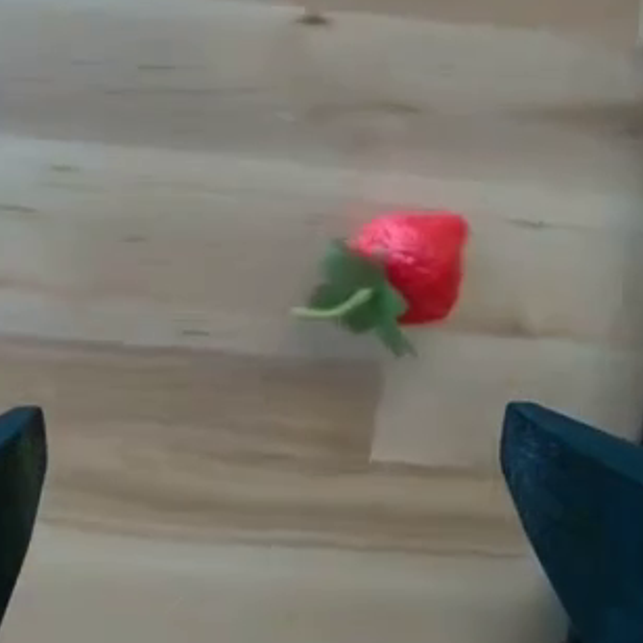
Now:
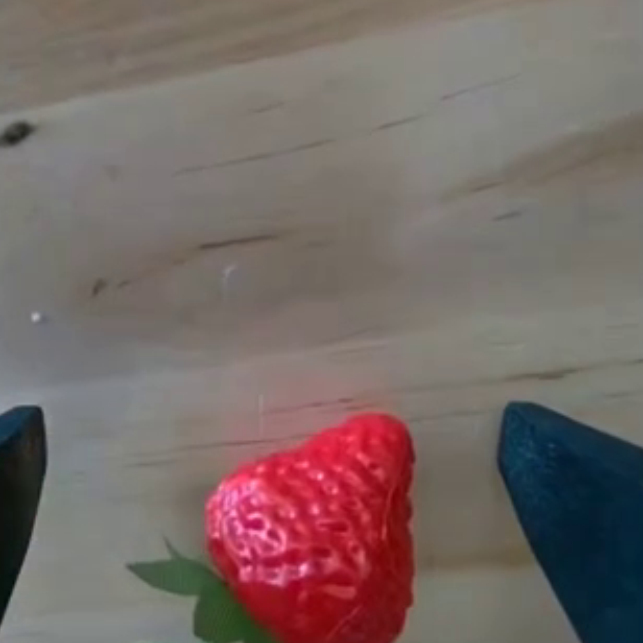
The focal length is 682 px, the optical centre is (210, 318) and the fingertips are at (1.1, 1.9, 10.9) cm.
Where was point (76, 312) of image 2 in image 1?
[310, 120]
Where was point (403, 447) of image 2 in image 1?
[464, 233]
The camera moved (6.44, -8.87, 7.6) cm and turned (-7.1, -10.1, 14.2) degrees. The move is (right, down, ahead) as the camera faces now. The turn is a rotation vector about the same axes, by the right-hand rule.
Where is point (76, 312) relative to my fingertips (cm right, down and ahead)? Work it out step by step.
Match in image 1: (310, 120)
Lens distortion: small
Without the rotation = (310, 120) rotated by (7.1, 10.1, -14.2) degrees = (376, -20)
Parallax in y = -20 - 312 = -332 px
Pixels from centre = -20 - 318 = -338 px
Depth = (focal length · move down - pixels from centre · move ahead) / parallax = (682 · (-8.87) - (-338) · 7.6) / (-332) = (-6049.34 - (-2568.8)) / (-332) = -3480.54 / (-332) = 10.5 cm
Right of the camera = (x - centre x) · depth / focal length = (76 - 210) · 10.5 / 682 = -2.1 cm
Down from the camera = (y - centre y) · depth / focal length = (312 - 318) · 10.5 / 682 = -0.1 cm
Offset = (right, down, depth) - fingertips = (-2.1, -0.1, 10.5) - (1.1, 1.9, 10.9) = (-3.2, -2.0, -0.4) cm
Would closing now pinch that exact spot? no
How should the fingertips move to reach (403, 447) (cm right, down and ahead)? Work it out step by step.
Match in image 1: (464, 233)
Lens distortion: small
Without the rotation = (464, 233) rotated by (7.1, 10.1, -14.2) degrees = (577, 51)
Parallax in y = 51 - 447 = -396 px
Pixels from centre = 51 - 318 = -267 px
Depth = (focal length · move down - pixels from centre · move ahead) / parallax = (682 · (-8.87) - (-267) · 7.6) / (-396) = (-6049.34 - (-2029.2)) / (-396) = -4020.14 / (-396) = 10.2 cm
Right of the camera = (x - centre x) · depth / focal length = (403 - 210) · 10.2 / 682 = 2.9 cm
Down from the camera = (y - centre y) · depth / focal length = (447 - 318) · 10.2 / 682 = 1.9 cm
Offset = (right, down, depth) - fingertips = (2.9, 1.9, 10.2) - (1.1, 1.9, 10.9) = (1.8, 0.0, -0.7) cm
Would closing now pinch that exact spot? yes
